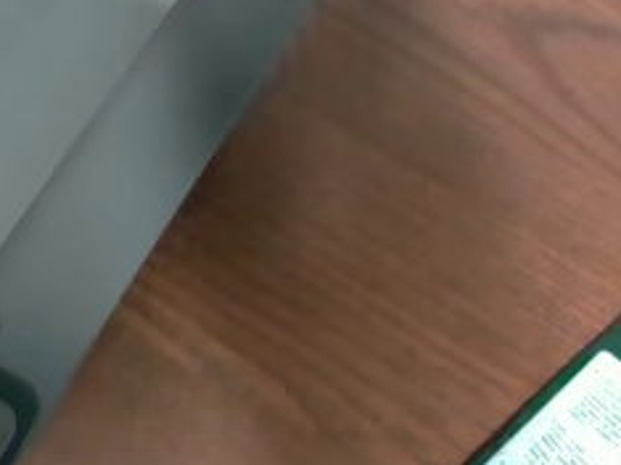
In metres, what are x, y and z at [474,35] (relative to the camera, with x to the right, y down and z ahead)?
(0.089, -0.106, 0.477)

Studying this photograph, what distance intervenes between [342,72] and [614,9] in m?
0.170

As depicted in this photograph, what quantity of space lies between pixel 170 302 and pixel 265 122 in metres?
0.105

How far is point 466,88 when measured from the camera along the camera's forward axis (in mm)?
464

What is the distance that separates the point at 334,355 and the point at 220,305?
5.8cm

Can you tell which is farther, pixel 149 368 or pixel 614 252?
pixel 614 252

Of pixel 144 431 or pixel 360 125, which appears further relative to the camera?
pixel 360 125

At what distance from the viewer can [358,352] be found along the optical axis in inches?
15.79

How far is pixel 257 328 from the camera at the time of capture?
396 millimetres

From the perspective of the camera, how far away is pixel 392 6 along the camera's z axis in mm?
473

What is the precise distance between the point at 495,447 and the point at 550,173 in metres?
0.150

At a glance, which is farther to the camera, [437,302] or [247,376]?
[437,302]

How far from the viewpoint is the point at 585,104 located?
0.475m

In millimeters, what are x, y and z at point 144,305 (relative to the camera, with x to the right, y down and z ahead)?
(-76, 33, 389)

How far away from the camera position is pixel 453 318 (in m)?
0.417

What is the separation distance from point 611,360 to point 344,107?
0.184 meters

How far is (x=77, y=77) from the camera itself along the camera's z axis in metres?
0.399

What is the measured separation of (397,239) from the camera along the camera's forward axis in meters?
0.425

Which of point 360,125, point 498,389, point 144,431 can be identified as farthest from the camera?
point 360,125

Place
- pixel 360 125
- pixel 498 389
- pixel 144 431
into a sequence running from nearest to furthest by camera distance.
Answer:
pixel 144 431, pixel 498 389, pixel 360 125

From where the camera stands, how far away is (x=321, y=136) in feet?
1.436

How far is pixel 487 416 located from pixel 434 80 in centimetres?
17.8

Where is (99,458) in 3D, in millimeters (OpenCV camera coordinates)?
(-91, 97, 362)
